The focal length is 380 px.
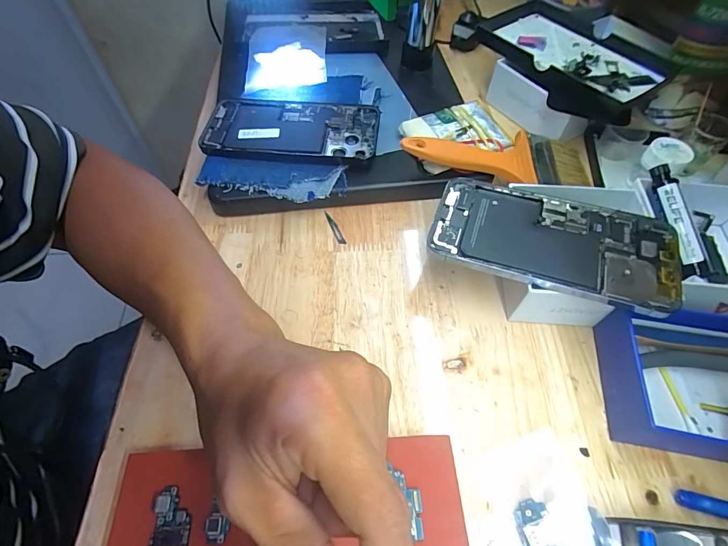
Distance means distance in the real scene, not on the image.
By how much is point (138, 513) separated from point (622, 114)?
0.46 meters

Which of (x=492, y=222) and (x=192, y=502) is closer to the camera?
(x=192, y=502)

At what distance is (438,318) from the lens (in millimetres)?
290

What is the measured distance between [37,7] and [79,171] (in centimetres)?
62.3

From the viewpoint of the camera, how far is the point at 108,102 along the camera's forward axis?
760 millimetres

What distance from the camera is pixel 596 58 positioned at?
38.0 centimetres

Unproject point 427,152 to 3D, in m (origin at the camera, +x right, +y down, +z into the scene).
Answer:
(0.052, -0.098, 0.312)

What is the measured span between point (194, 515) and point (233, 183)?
0.785 feet

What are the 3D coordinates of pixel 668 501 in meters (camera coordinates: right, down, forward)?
(0.180, 0.135, 0.227)

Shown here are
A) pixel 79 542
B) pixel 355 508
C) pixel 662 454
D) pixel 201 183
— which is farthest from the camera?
pixel 201 183

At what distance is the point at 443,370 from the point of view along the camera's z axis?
27.0cm

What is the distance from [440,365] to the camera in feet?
0.89

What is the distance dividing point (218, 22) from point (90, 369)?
509mm

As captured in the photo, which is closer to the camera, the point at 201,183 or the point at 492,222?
the point at 492,222

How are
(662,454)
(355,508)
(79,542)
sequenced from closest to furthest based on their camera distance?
(355,508), (79,542), (662,454)

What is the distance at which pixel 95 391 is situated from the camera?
1.253 feet

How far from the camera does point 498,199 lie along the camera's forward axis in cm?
28.7

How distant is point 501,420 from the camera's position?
0.821 feet

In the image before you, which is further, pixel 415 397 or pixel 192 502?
pixel 415 397

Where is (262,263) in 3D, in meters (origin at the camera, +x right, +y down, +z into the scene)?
(-0.083, -0.008, 0.314)

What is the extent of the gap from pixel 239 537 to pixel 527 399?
194mm

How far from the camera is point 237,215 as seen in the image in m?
0.34

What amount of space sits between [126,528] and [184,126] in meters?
0.77
